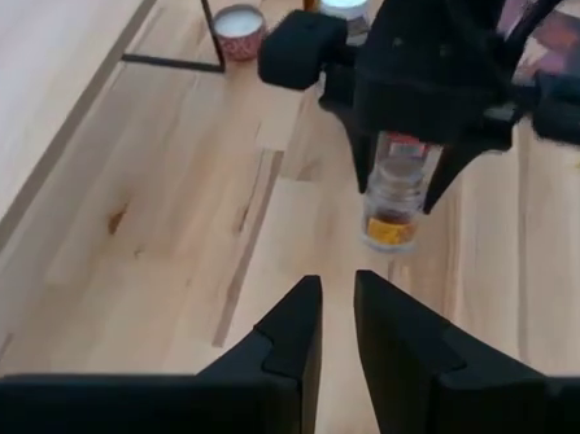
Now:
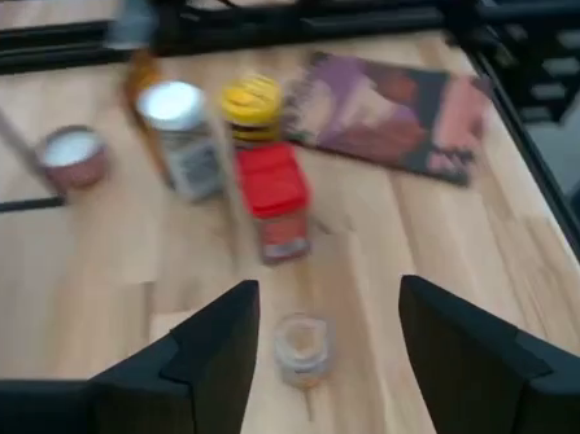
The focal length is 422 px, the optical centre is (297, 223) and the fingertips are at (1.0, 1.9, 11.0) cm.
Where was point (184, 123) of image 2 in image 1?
[349, 12]
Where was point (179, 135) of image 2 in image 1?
[341, 23]
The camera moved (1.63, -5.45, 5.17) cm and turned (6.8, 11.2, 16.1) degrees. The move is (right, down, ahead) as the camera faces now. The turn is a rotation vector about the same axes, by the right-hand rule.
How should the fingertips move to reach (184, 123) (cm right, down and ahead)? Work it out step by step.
Same point in image 1: (349, 12)
Lens distortion: small
With the camera's turn undone = (349, 12) rotated by (-6.8, -11.2, -16.1) degrees = (215, 75)
Shift in y = 75 - 123 = -48 px
Pixels from centre = 75 - 223 = -148 px
Depth = (focal length * move down - pixels from centre * move ahead) / shift = (422 * (-5.45) - (-148) * 5.17) / (-48) = (-2299.9 - (-765.16)) / (-48) = -1534.74 / (-48) = 32.0 cm
Right of the camera = (x - centre x) * depth / focal length = (184 - 297) * 32.0 / 422 = -8.6 cm
Down from the camera = (y - centre y) * depth / focal length = (123 - 223) * 32.0 / 422 = -7.6 cm
From the fingertips = (right, down, depth) - fingertips = (-8.6, -7.6, 32.0) - (1.0, 1.9, 11.0) = (-9.6, -9.5, 21.0) cm
If I closed now, would that point be between the fingertips? no
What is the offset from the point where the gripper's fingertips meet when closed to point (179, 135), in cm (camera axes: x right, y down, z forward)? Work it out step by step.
Same point in image 1: (341, 23)
Lens distortion: small
With the camera's turn undone = (341, 23) rotated by (-6.8, -11.2, -16.1) degrees = (211, 86)
Shift in y = 86 - 135 = -49 px
Pixels from centre = 86 - 223 = -137 px
Depth = (focal length * move down - pixels from centre * move ahead) / shift = (422 * (-5.45) - (-137) * 5.17) / (-49) = (-2299.9 - (-708.29)) / (-49) = -1591.61 / (-49) = 32.5 cm
Right of the camera = (x - centre x) * depth / focal length = (179 - 297) * 32.5 / 422 = -9.1 cm
Down from the camera = (y - centre y) * depth / focal length = (135 - 223) * 32.5 / 422 = -6.8 cm
From the fingertips = (right, down, depth) - fingertips = (-9.1, -6.8, 32.5) - (1.0, 1.9, 11.0) = (-10.1, -8.7, 21.5) cm
If I closed now, would that point be between the fingertips? no
